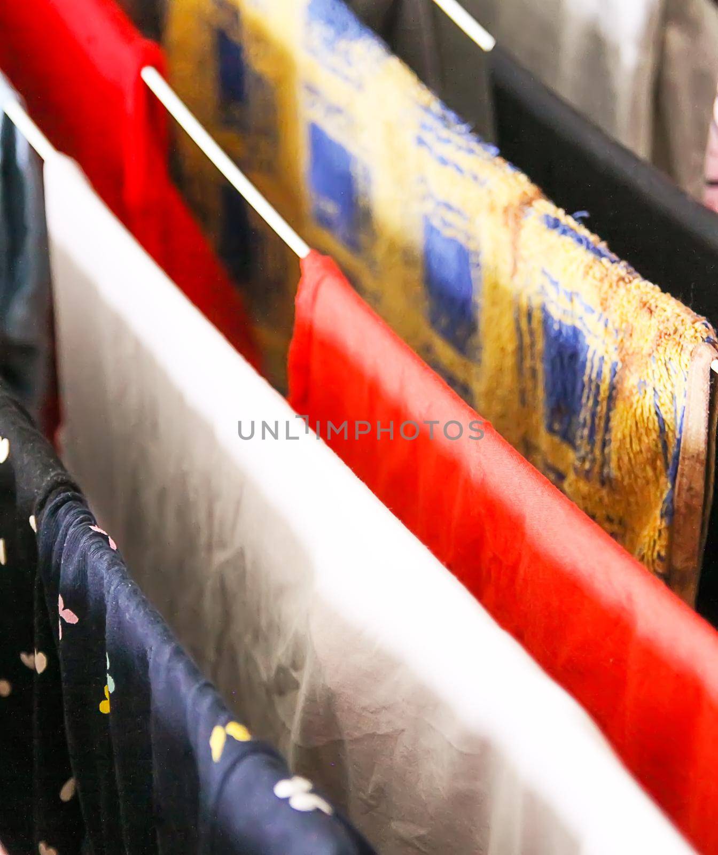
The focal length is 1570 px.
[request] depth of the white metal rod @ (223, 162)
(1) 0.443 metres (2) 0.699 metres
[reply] (1) 0.443 metres
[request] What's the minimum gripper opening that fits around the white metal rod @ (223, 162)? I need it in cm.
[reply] 0.4 centimetres
